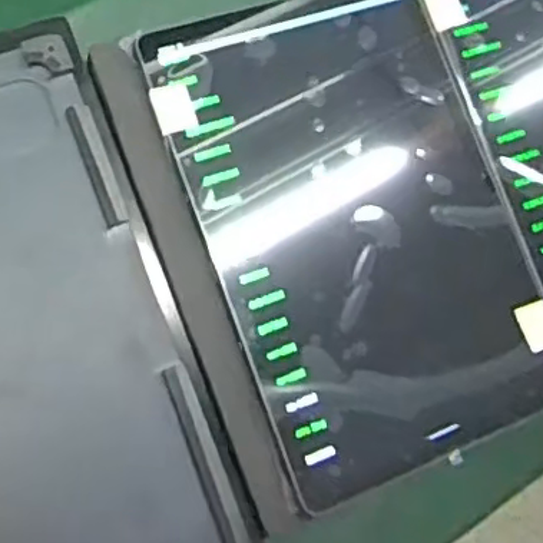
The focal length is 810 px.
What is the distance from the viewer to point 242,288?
1.326ft

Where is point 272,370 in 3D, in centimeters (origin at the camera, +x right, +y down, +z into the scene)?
(0.0, 4.8, 40.3)

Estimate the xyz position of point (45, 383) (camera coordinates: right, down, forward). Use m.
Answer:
(-0.107, 0.052, 0.381)

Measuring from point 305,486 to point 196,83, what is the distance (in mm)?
207

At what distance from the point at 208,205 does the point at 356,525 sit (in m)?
0.179

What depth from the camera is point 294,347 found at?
406 millimetres

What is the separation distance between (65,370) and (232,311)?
0.281ft

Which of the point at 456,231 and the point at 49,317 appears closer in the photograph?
the point at 49,317

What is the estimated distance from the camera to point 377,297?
0.425 meters

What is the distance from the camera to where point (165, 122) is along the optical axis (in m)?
0.404

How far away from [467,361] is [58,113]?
0.808 feet

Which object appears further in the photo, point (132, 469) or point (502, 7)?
point (502, 7)

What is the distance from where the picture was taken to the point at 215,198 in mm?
407

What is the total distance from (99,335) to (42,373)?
0.032 m

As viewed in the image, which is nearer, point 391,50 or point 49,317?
point 49,317

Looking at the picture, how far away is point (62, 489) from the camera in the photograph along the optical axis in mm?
379

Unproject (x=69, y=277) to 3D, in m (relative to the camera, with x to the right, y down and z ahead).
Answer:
(-0.098, 0.002, 0.388)

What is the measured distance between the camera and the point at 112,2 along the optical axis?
424 mm

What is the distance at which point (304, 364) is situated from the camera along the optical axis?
40.7cm

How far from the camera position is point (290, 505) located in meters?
0.409
